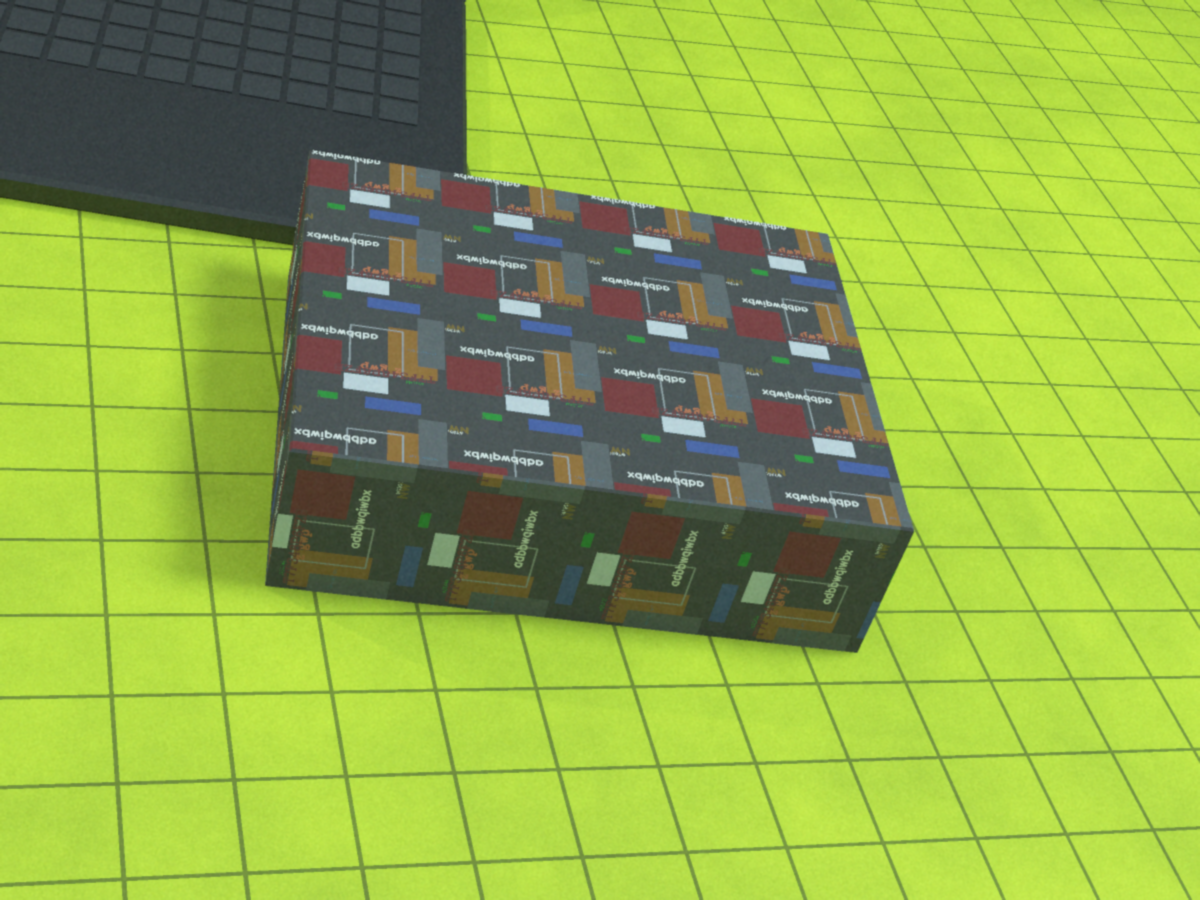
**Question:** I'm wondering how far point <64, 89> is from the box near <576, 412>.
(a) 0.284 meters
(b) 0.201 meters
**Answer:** a

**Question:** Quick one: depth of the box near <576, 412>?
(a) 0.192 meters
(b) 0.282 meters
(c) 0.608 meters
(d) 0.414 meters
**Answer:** c

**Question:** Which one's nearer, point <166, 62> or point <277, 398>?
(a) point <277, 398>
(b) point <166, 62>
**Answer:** a

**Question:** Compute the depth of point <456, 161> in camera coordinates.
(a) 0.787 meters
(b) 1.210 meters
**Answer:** a

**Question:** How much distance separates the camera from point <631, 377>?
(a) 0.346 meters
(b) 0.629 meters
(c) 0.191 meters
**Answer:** b

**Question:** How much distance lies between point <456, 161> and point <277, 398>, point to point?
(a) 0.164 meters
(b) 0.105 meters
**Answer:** a

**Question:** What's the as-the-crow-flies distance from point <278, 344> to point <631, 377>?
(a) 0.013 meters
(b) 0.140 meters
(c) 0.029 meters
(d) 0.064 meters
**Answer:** b

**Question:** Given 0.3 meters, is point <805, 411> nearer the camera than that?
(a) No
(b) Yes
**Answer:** a

